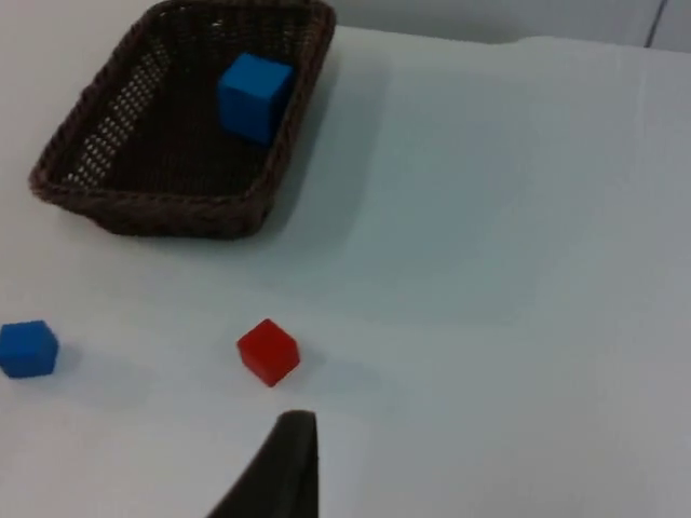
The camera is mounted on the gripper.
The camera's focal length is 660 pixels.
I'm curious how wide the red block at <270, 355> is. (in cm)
around 3.8 centimeters

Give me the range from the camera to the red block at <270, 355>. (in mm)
around 436 millimeters

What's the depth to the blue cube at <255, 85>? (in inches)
around 22.1 inches

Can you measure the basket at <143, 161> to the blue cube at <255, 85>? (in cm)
around 12.2 centimeters

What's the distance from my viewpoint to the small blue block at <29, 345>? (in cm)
around 44.5 centimeters

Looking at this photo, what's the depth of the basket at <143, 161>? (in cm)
around 58.9 centimeters

